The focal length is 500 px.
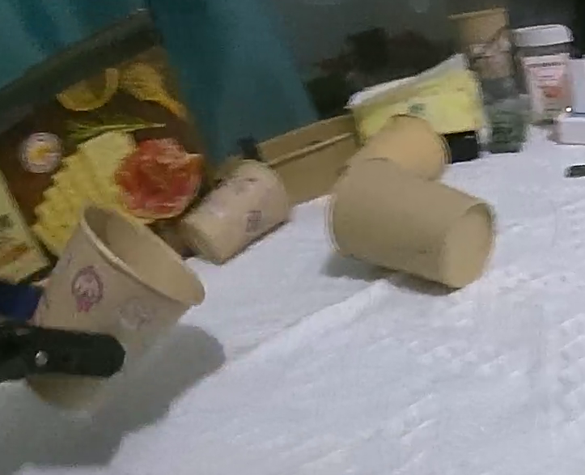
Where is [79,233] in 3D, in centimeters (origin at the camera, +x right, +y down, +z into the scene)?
(-9.3, -0.6, 20.4)

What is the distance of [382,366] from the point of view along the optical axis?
0.817 ft

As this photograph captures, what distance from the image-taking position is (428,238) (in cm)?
26.6

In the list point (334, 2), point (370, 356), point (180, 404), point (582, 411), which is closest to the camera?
point (582, 411)

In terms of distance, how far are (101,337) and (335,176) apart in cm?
36.1

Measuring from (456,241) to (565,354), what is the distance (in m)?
0.086

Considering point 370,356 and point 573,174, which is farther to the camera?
point 573,174

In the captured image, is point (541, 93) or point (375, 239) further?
point (541, 93)

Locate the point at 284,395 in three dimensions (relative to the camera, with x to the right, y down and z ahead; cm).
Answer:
(-0.5, 8.4, 25.7)

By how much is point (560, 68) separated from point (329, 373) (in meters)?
0.438

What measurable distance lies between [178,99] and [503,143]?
0.321 meters

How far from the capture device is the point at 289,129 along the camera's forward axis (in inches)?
23.77

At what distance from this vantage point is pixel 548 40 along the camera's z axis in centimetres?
47.2

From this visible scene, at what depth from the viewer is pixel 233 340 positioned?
0.329 metres

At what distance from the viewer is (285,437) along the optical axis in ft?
0.742

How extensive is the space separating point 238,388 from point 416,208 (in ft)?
0.478

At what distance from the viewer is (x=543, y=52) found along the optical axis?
0.478 metres

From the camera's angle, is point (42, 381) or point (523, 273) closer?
point (42, 381)

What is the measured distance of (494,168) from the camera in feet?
1.446

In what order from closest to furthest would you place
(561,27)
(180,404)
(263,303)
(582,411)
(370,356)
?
(582,411), (370,356), (180,404), (263,303), (561,27)

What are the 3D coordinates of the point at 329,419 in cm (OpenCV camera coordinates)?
(1.7, 8.7, 22.7)

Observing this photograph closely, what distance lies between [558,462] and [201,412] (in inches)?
7.64

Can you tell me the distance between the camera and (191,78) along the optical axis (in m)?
0.553
